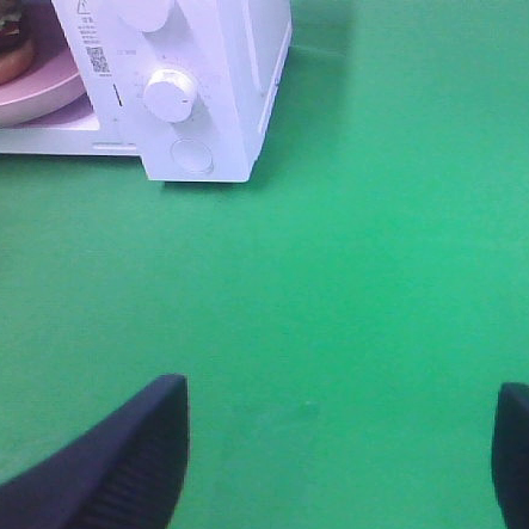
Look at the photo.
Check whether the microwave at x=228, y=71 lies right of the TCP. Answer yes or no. no
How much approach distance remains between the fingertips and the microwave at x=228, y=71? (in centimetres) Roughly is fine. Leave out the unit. 37
